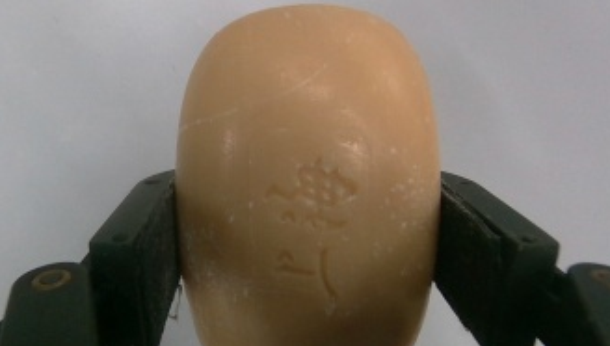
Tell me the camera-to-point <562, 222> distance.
Approx. 16.0 cm
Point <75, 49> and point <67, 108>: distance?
Approx. 2.1 cm
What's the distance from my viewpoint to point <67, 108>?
Approx. 13.6 cm
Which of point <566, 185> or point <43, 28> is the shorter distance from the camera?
Point <43, 28>
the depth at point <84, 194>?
Approx. 14.0 cm
